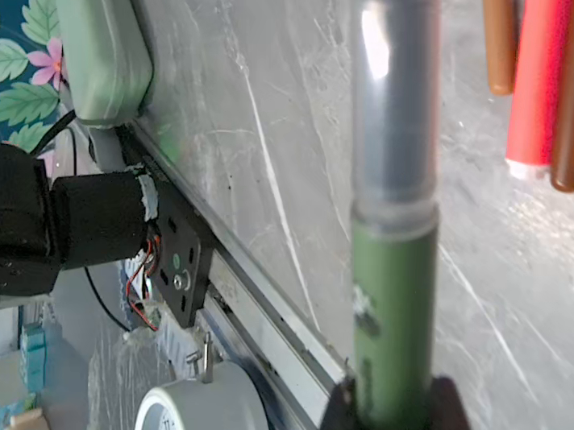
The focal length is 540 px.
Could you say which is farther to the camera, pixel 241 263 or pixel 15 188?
pixel 15 188

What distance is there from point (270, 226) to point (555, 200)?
0.183 metres

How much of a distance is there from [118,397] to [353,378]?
1.671 ft

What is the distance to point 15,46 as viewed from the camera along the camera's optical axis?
0.665 m

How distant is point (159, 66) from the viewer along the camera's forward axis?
448mm

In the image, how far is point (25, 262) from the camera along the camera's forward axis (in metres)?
0.385

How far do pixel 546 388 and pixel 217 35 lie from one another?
0.909 ft

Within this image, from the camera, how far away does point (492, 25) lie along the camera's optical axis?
0.562ft

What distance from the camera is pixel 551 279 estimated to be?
179 millimetres

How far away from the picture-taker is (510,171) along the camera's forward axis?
175mm

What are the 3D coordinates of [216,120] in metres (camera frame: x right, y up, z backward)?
(-0.044, 0.061, -0.373)

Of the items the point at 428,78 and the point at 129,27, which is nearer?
the point at 428,78

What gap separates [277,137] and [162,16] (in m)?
0.189

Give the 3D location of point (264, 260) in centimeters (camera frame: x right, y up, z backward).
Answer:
(-1.0, -2.2, -33.9)

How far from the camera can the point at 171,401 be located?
1.079 feet

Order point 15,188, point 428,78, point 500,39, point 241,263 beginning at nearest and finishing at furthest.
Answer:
point 428,78 → point 500,39 → point 241,263 → point 15,188

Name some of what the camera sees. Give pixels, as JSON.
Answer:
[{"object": "green pen", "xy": [393, 301]}]

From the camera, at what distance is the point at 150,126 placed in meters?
0.473
